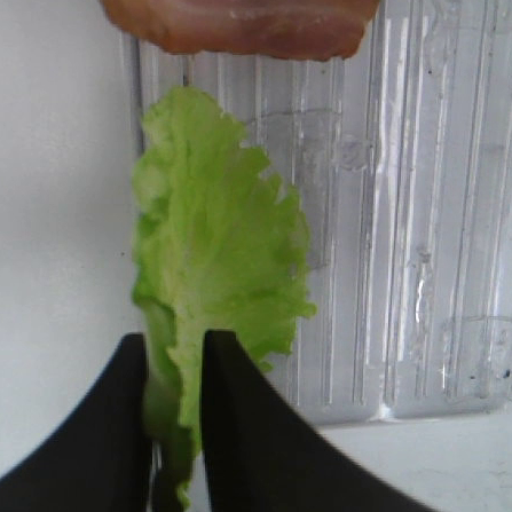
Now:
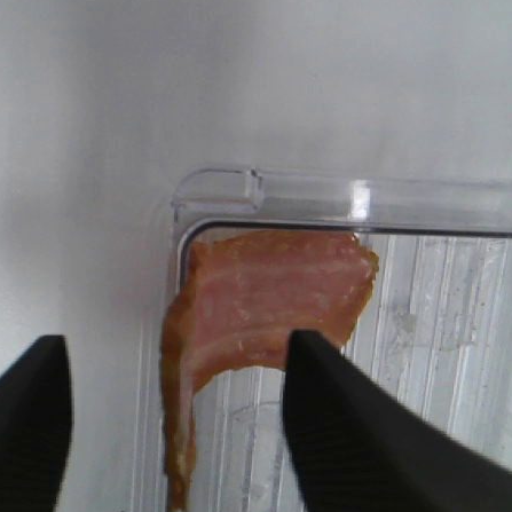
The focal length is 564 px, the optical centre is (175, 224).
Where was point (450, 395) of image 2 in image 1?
[510, 92]
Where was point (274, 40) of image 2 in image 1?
out of view
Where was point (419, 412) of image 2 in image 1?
[472, 117]
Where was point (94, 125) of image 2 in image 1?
out of view
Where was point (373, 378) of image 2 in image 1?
[411, 73]
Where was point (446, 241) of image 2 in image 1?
out of view
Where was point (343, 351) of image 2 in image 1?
[370, 38]
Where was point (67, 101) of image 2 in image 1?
out of view
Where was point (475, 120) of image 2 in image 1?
out of view
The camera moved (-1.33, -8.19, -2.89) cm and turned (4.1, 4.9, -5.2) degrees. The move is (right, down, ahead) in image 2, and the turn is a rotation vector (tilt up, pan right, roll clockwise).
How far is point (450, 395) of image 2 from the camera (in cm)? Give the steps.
Match in image 1: (510, 92)
Lens distortion: small
With the camera's turn undone = (510, 92) rotated by (-4.1, -4.9, 5.2) degrees = (452, 166)
Shift in y = 166 - 395 = -229 px
Pixels from centre = 166 - 224 = -58 px
Depth = (focal length * move down - pixels from centre * move ahead) / shift = (564 * (-8.19) - (-58) * (-2.89)) / (-229) = (-4619.16 - 167.62) / (-229) = -4786.78 / (-229) = 20.9 cm
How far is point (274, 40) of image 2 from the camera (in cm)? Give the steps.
Match in image 1: out of view, so can't triangulate
Estimated depth ≈ 17.7 cm
